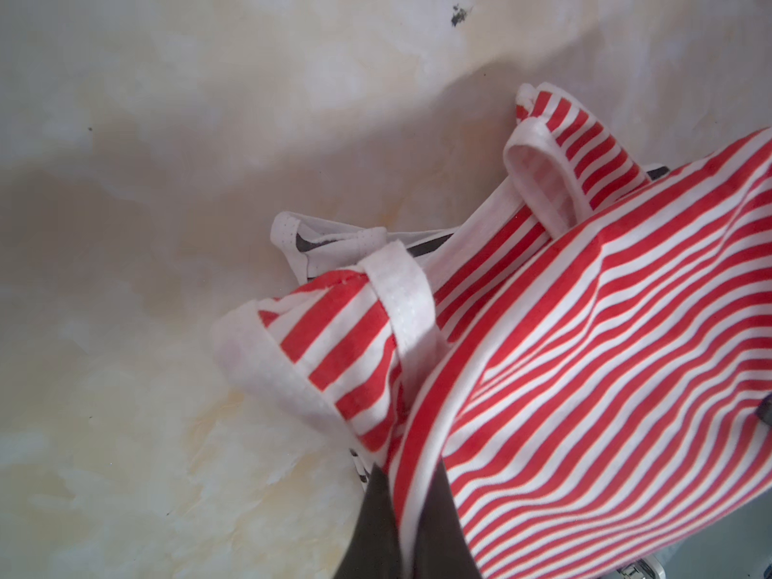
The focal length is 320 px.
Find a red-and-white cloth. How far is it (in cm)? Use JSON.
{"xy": [572, 356], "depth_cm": 12.3}
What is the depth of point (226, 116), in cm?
11.6
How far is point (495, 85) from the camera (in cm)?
15.4
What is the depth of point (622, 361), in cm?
13.5
